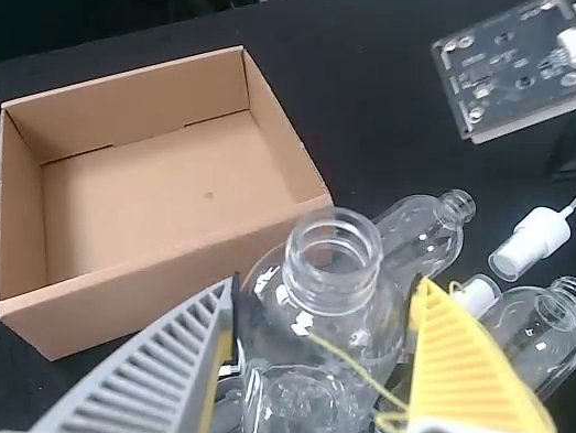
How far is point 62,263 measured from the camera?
0.300m

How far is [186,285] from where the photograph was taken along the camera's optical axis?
24.4 centimetres

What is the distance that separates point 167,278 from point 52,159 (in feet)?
0.577

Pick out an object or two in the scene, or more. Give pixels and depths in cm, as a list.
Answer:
- box [174,292]: 24.5 cm

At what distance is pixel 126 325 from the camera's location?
0.829 feet

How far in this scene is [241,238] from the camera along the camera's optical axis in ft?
0.749

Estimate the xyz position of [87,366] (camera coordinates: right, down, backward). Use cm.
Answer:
(-10.2, 7.6, -26.0)

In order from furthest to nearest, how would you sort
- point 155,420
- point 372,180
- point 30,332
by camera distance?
point 372,180
point 30,332
point 155,420

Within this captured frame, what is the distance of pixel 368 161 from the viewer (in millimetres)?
333

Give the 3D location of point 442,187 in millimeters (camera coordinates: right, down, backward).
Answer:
(97, -18, -313)

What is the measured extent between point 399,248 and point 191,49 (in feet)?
0.942

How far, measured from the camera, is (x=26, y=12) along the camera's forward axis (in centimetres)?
58.6

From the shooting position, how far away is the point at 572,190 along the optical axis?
30.4cm

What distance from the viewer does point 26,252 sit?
10.87 inches

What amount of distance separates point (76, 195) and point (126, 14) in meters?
0.399

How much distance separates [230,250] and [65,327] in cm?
8.6

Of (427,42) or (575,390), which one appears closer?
(575,390)

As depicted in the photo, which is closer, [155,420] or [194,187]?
[155,420]
